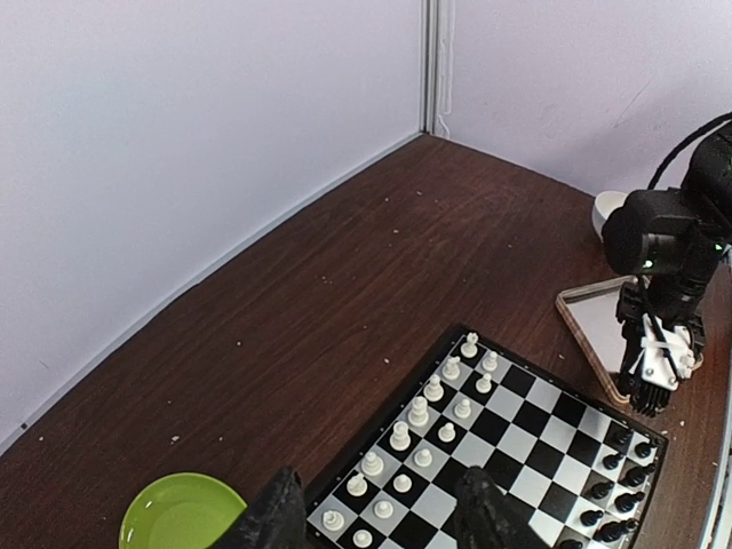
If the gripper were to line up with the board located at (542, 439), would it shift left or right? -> Right.
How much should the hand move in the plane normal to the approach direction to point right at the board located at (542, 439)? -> Right by 15.9 centimeters, down by 18.6 centimeters.
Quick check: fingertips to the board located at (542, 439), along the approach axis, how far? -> 17.9 centimeters.
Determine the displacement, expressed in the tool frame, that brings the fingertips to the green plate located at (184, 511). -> Left by 18.6 centimeters, down by 23.3 centimeters, forward by 11.5 centimeters.
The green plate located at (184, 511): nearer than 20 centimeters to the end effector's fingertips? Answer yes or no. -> No.
